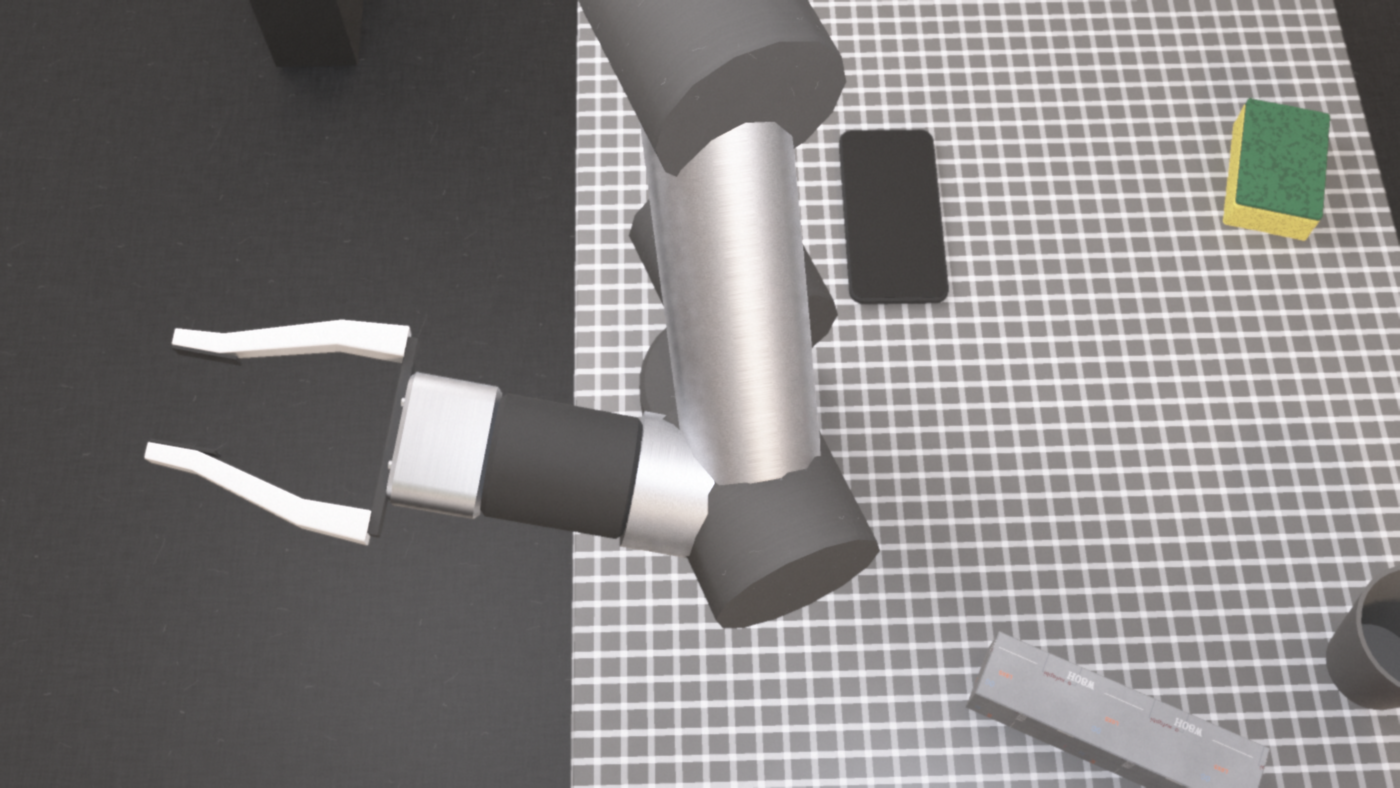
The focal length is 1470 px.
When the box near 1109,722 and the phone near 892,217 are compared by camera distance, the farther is the phone.
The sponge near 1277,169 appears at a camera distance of 1141 mm.
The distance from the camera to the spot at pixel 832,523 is 755 mm.
